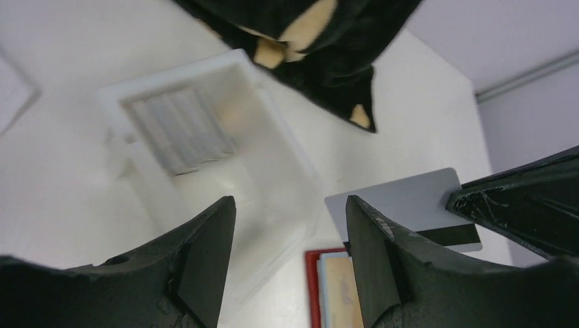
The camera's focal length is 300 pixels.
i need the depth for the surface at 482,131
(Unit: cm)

72.9 centimetres from the camera.

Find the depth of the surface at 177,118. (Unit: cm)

It's about 19.8 centimetres away.

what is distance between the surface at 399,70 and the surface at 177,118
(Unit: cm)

I'd say 48.1 centimetres.

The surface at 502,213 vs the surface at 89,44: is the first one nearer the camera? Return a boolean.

True

